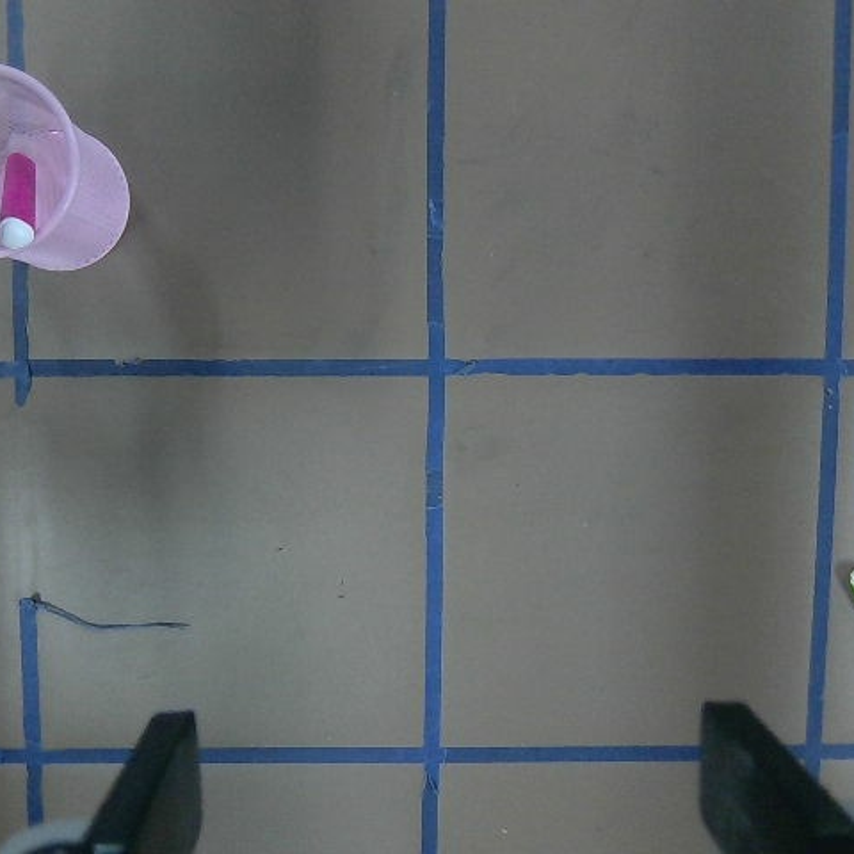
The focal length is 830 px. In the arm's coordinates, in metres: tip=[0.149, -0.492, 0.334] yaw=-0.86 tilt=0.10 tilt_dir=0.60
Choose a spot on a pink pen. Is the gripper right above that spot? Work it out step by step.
Pink pen: pixel (16, 209)
Going straight down, the gripper lands at: (399, 513)
Gap right in the picture: about -0.183 m
Gap up in the picture: about 0.163 m
Picture right, in the arm's axes = (cos(yaw), sin(yaw)) = (cos(-0.86), sin(-0.86)) = (0.652, -0.758)
Picture up, in the arm's axes = (-sin(yaw), cos(yaw)) = (0.758, 0.652)
Move = gap right * picture right + gap up * picture up = -0.183 * (0.652, -0.758) + 0.163 * (0.758, 0.652) = (0.004, 0.245) m
New position = tip + move = (0.149, -0.492) + (0.004, 0.245) = (0.153, -0.247) m
Distance to move = sqrt(0.004^2 + 0.245^2) = 0.245 m
Lined up (within 0.02 m)? 0.245 >= 0.02, so no
